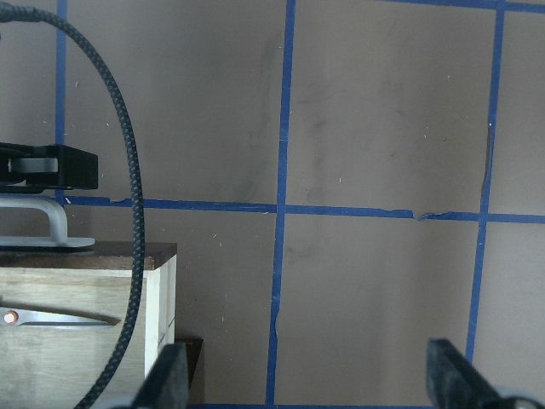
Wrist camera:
the scissors at (14, 317) distance (gripper tips) (m): 0.28
